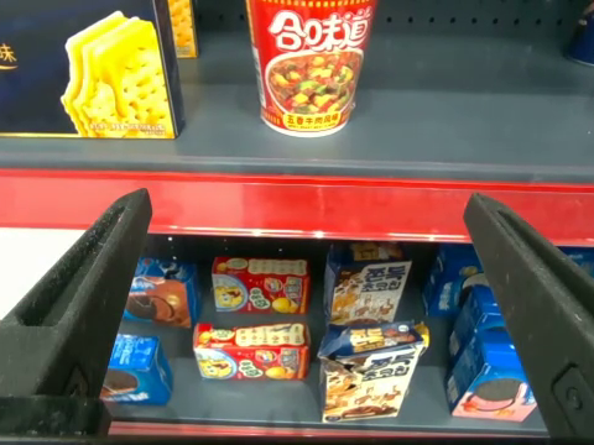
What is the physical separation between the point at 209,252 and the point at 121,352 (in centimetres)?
20.2

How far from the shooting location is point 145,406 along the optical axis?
52.6cm

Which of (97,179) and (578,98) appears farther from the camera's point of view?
(578,98)

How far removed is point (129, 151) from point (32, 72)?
75mm

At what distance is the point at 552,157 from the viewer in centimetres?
29.3

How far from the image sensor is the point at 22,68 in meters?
0.249

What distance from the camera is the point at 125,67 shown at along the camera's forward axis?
25.0 centimetres

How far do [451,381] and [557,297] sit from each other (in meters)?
0.536

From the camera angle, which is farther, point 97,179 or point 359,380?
point 359,380

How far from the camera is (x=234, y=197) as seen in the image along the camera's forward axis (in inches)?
10.48

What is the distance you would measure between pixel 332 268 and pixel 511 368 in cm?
24.2

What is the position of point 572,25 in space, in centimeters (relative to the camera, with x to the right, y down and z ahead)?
(31.5, -22.6, 48.7)

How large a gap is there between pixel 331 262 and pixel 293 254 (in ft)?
0.340

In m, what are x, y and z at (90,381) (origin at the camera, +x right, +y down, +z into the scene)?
(-0.043, 0.033, 0.082)

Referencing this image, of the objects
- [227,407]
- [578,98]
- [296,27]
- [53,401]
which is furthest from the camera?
[227,407]

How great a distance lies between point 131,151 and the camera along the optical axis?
0.273 meters

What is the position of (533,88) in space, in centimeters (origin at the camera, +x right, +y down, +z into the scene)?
(21.5, -12.2, 38.4)

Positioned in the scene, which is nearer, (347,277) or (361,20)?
(361,20)

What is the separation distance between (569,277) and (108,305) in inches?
4.17

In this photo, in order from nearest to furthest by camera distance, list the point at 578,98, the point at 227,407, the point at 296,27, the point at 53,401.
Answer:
1. the point at 53,401
2. the point at 296,27
3. the point at 578,98
4. the point at 227,407

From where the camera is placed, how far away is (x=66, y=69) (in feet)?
0.822

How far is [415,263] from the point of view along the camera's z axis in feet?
2.227

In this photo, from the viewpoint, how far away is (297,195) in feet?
0.874
